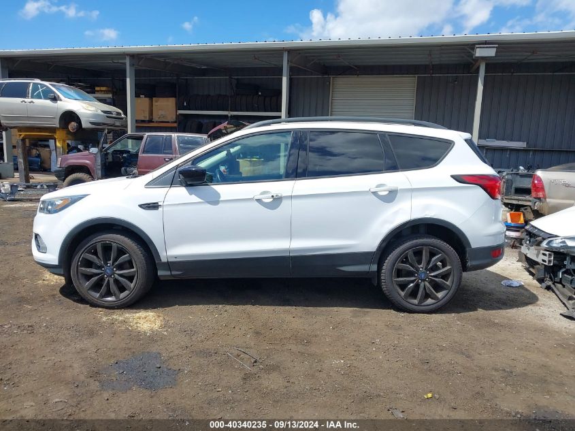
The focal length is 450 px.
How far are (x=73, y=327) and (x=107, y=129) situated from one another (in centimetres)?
1063

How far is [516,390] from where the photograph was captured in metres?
3.18

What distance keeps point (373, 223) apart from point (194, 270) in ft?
5.81

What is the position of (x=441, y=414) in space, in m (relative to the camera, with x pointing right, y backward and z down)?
(0.98, -2.88, 1.26)

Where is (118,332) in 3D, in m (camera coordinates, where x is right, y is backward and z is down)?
(-1.47, -3.96, 1.02)

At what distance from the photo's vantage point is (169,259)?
437 centimetres

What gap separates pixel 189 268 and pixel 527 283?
4.18m

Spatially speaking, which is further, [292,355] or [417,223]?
[417,223]

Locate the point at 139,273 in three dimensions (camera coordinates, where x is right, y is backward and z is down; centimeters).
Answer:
(-142, -435, 55)

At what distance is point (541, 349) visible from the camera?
3846 millimetres

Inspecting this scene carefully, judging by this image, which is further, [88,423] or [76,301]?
[76,301]

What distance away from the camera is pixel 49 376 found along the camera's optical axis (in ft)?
10.6

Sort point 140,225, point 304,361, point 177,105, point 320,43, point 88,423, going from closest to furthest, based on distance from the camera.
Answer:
point 88,423 < point 304,361 < point 140,225 < point 320,43 < point 177,105

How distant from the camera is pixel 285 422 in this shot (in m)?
2.77

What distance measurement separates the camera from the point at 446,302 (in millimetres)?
4438

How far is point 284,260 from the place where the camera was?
4355mm

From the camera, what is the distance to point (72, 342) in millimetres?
3768

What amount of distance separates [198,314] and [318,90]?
547 inches

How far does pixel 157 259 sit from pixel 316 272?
5.05 feet

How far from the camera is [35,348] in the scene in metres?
3.64

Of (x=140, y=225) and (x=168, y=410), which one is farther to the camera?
(x=140, y=225)

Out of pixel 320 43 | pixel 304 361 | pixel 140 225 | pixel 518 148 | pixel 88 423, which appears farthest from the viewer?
pixel 518 148

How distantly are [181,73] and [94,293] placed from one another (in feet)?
48.7
